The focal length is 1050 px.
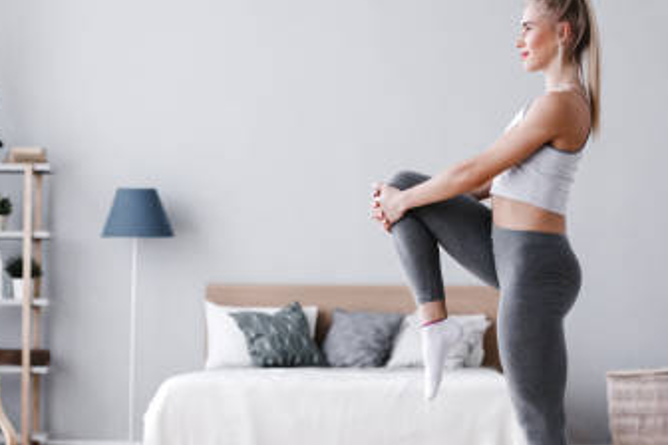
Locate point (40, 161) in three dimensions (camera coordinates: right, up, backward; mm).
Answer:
(-1595, 330, -5666)

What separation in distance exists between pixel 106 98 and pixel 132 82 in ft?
0.56

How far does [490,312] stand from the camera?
5.66 meters

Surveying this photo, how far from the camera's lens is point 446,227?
8.84 feet

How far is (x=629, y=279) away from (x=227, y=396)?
8.03 ft

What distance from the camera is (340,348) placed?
530 centimetres

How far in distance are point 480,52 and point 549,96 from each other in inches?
129

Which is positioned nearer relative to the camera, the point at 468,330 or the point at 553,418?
the point at 553,418

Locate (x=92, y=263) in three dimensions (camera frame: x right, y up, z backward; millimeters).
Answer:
(-1350, -228, -5829)

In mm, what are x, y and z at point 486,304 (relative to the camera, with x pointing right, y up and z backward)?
(824, -447, -5676)

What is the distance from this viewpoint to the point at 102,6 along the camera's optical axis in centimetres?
592

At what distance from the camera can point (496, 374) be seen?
4767 mm

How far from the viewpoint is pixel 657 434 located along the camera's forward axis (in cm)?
530

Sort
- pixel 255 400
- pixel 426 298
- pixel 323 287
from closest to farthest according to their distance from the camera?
pixel 426 298, pixel 255 400, pixel 323 287

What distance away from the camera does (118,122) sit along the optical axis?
19.3 ft

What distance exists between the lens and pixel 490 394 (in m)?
4.53

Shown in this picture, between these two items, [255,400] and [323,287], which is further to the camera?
[323,287]

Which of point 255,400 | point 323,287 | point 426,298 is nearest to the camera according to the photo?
point 426,298

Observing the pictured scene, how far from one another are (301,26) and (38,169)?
5.41 ft

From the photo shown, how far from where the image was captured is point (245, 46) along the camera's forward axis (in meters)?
5.89

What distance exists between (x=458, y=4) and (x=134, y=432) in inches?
117

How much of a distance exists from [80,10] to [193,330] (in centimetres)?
193

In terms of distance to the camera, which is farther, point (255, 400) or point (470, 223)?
point (255, 400)
